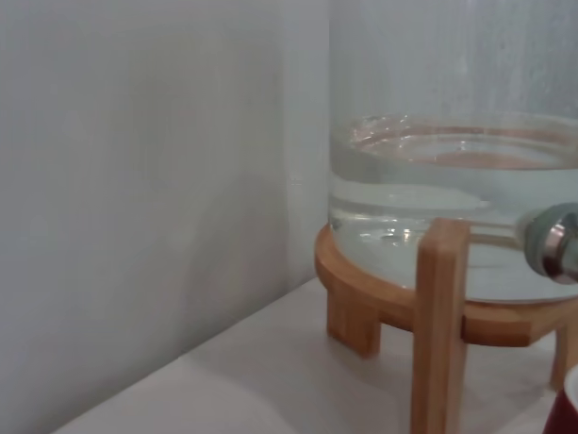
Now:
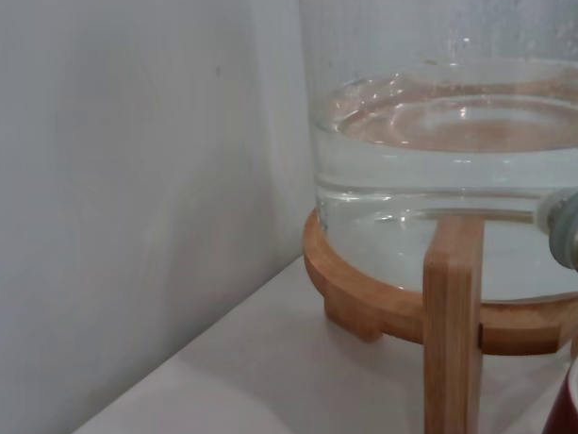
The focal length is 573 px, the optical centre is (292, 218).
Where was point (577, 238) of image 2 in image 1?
[547, 244]
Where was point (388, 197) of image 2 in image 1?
[392, 207]
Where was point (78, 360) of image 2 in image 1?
[102, 345]
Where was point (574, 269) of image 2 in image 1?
[545, 273]
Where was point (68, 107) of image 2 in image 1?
[125, 117]
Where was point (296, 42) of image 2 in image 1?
[320, 89]
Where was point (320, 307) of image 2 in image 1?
[322, 325]
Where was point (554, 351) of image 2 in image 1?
[527, 344]
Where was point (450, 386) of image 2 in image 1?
[434, 359]
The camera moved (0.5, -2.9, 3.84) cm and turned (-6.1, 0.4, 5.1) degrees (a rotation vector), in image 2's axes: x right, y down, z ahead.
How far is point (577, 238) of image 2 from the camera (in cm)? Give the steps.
Same point in image 1: (547, 244)
Lens distortion: small
With the camera's turn undone = (547, 244) rotated by (6.1, -0.4, -5.1) degrees = (542, 160)
Parallax in y = 160 - 238 = -78 px
Pixels from centre = 160 - 218 = -58 px
Depth = (focal length × move down - pixels from centre × move ahead) / parallax = (573 × (-2.9) - (-58) × 3.84) / (-78) = (-1661.7 - (-222.72)) / (-78) = -1438.98 / (-78) = 18.4 cm
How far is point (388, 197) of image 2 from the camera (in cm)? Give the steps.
Same point in image 1: (392, 207)
Lens distortion: small
With the camera's turn undone = (392, 207) rotated by (6.1, -0.4, -5.1) degrees = (385, 137)
Parallax in y = 137 - 197 = -60 px
Pixels from centre = 137 - 218 = -81 px
Depth = (focal length × move down - pixels from centre × move ahead) / parallax = (573 × (-2.9) - (-81) × 3.84) / (-60) = (-1661.7 - (-311.04)) / (-60) = -1350.66 / (-60) = 22.5 cm
